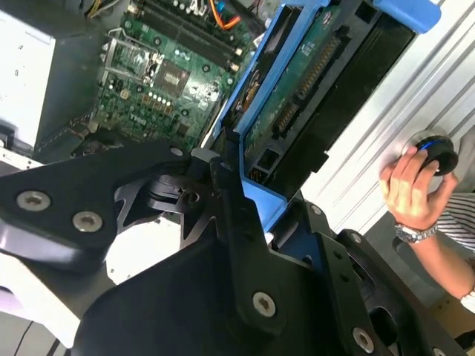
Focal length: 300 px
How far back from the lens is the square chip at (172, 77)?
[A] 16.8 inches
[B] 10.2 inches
A
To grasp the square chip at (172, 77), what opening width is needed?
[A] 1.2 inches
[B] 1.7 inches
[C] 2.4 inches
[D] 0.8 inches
B
